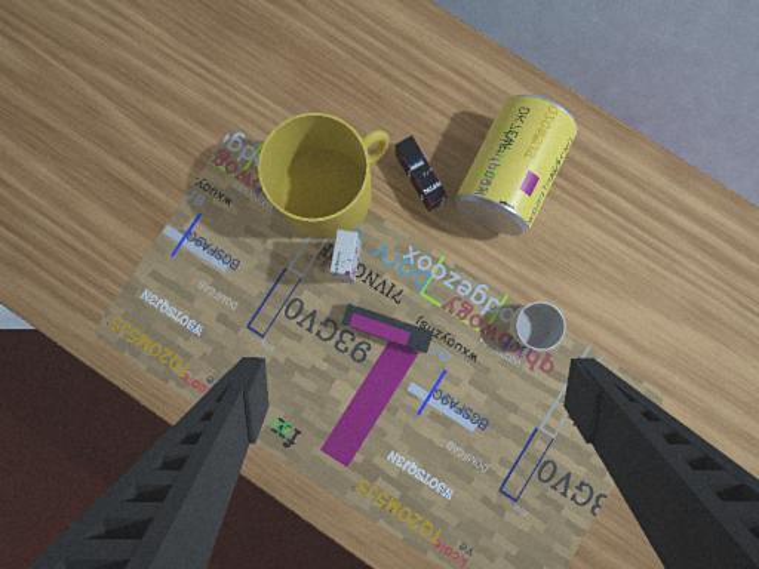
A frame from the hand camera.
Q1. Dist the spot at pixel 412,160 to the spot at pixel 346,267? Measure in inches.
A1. 5

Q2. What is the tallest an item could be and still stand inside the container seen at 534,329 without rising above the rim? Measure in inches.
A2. 1

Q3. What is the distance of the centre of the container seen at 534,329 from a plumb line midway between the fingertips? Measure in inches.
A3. 5

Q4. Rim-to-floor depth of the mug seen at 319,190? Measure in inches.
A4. 3

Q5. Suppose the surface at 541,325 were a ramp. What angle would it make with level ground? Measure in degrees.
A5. 1

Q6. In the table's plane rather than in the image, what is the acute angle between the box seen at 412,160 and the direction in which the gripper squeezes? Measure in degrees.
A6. 60

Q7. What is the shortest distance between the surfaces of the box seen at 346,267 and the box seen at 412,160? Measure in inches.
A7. 3

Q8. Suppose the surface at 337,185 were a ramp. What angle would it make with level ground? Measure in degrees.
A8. 0

